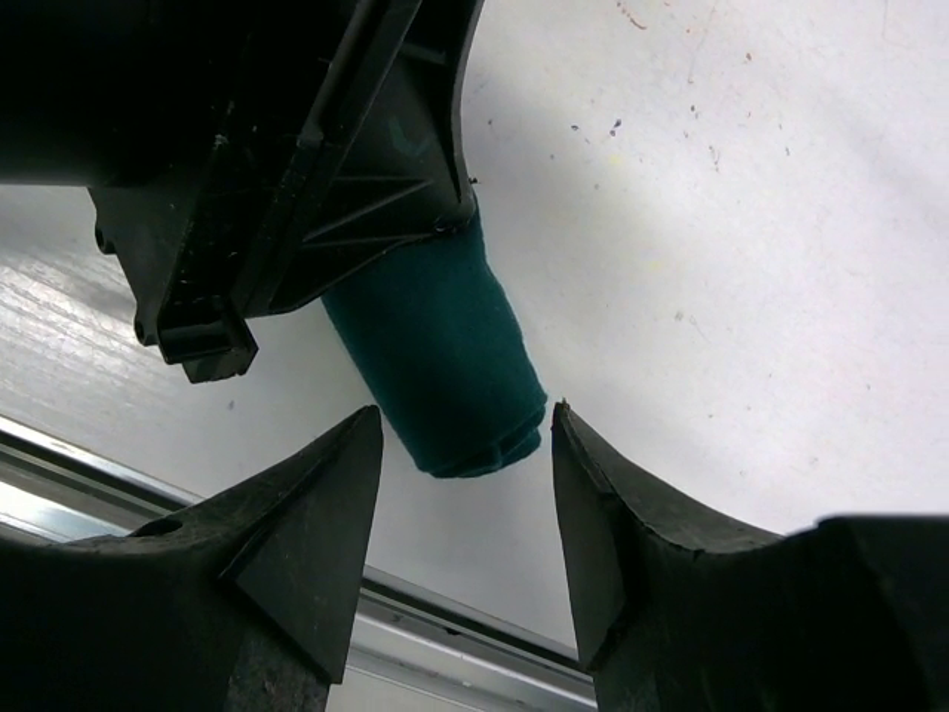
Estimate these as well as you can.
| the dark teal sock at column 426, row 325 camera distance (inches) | 6 |
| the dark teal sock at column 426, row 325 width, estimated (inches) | 2 |
